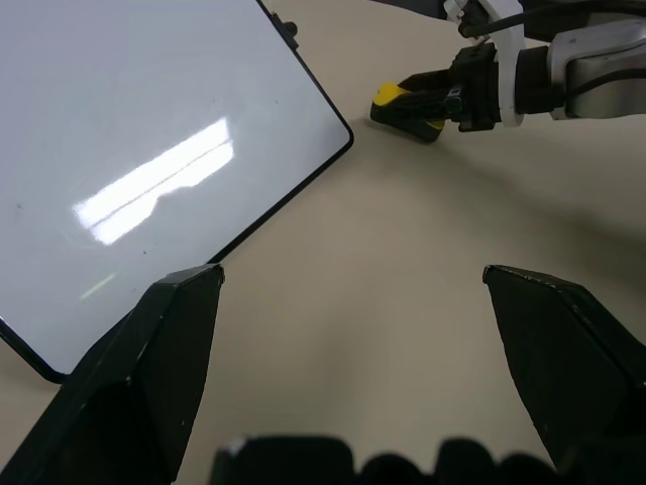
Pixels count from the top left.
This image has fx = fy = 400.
### Estimate the camera's range to the spot at pixel x=358, y=218. Answer in a sentence.
The distance from the camera to the spot at pixel x=358, y=218 is 31.7 centimetres.

### The spot at pixel x=393, y=200 — depth? Answer in a sentence.
The spot at pixel x=393, y=200 appears at a camera distance of 33.4 centimetres.

### How much distance separates the camera from the spot at pixel x=529, y=400? Answer in a sentence.
The camera is separated from the spot at pixel x=529, y=400 by 8.1 centimetres.

### Not the pixel distance, the real one: how far is the spot at pixel x=176, y=47 from the spot at pixel x=358, y=218? Answer in a sentence.
As the crow flies, the spot at pixel x=176, y=47 to the spot at pixel x=358, y=218 is 18.5 centimetres.

### Let me check the distance from the spot at pixel x=393, y=200 to the spot at pixel x=135, y=97. Answer in a sentence.
The spot at pixel x=393, y=200 and the spot at pixel x=135, y=97 sit about 20.6 centimetres from each other.

### which one closer to camera, the spot at pixel x=255, y=441 or the spot at pixel x=176, y=47? Answer in a sentence.
Weighing the spot at pixel x=255, y=441 against the spot at pixel x=176, y=47 for camera distance, the nearer is the spot at pixel x=255, y=441.

